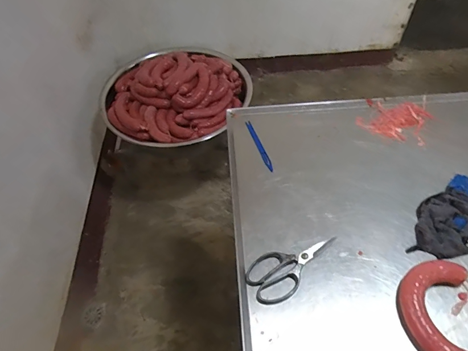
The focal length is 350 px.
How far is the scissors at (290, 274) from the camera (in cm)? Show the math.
Edge pixels: (258, 301), (336, 237)
True size across the line of sight ≈ 20.3 cm
Apparent size = sqrt((336 - 258)^2 + (301 - 237)^2) = 101 px
Distance = focal length * true size / apparent size = 350 * 20.3 / 101 = 70.3 cm
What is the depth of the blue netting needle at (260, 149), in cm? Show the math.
Edge pixels: (247, 121), (272, 172)
True size across the line of sight ≈ 14.8 cm
Apparent size = sqrt((272 - 247)^2 + (172 - 121)^2) = 57 px
Distance = focal length * true size / apparent size = 350 * 14.8 / 57 = 90.9 cm
